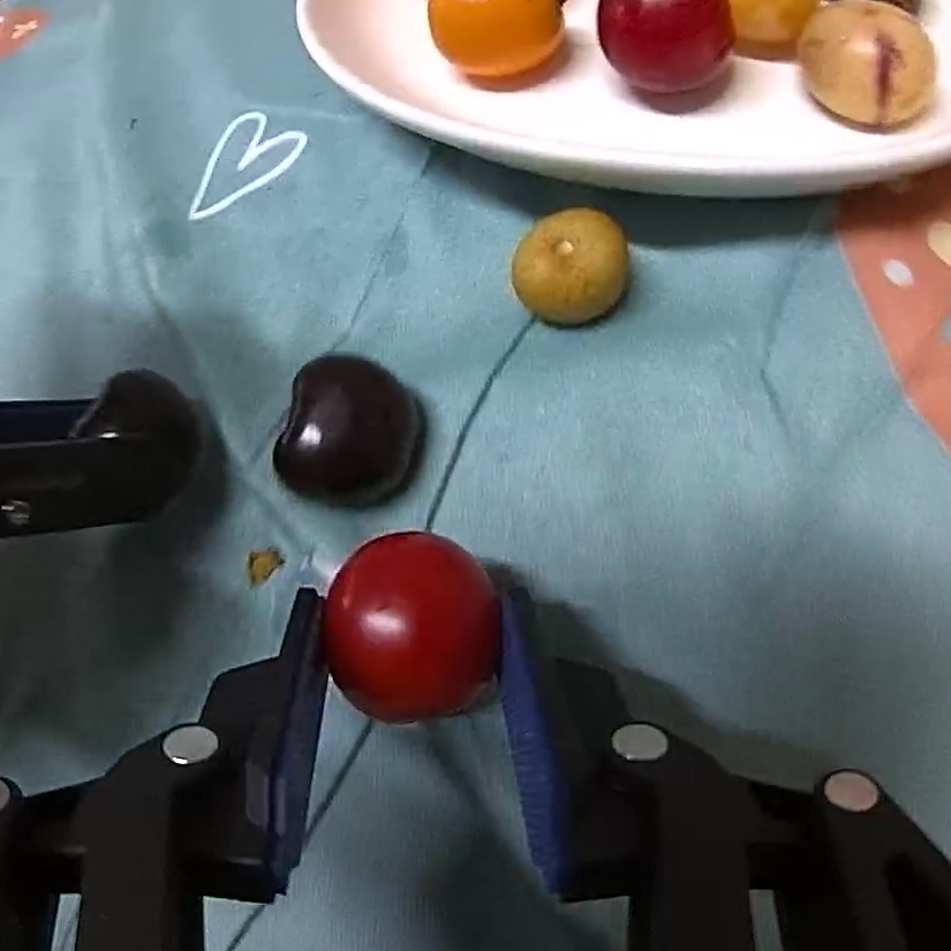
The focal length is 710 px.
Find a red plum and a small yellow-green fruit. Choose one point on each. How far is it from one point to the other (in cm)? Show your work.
Red plum: pixel (413, 627), depth ≈ 10.8 cm
Small yellow-green fruit: pixel (568, 268), depth ≈ 14.7 cm
Offset in the image plane ≈ 7.3 cm
Depth offset = 14.7 - 10.8 = 3.9 cm
Total distance = √(offset in the image plane² + depth offset²) = √(7.3² + 3.9²) = 8.3 cm
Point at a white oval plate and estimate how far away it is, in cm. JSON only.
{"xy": [681, 158], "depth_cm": 12.9}
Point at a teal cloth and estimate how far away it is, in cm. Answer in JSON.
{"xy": [658, 429], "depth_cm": 14.4}
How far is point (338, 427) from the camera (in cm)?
14.3
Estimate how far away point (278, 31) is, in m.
0.257
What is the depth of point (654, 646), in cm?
12.7
